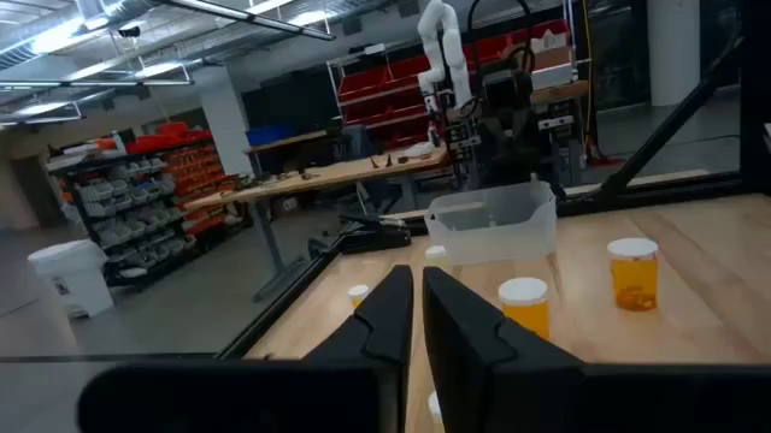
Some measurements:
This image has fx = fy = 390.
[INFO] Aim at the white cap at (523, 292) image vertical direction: down
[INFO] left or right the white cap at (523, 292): right
